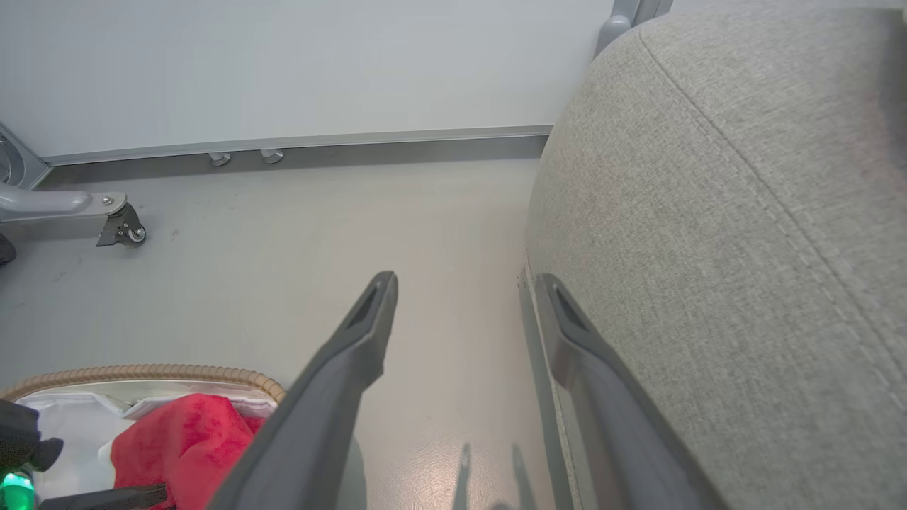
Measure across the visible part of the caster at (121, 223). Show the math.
Real size ≈ 5.4 cm
Edge pixels: (121, 207), (121, 243)
Size in the image = 243 - 207 = 36 px
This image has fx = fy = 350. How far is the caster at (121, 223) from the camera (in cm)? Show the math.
Depth = focal length × real size / size in the image = 350 × 5.4 / 36 = 52.5 cm
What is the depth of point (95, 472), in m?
0.29
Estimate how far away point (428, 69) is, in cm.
48.6
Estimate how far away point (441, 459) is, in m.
0.36
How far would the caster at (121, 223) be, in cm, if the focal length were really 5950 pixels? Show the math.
Depth = focal length × real size / size in the image = 5950 × 5.4 / 36 = 892.5 cm
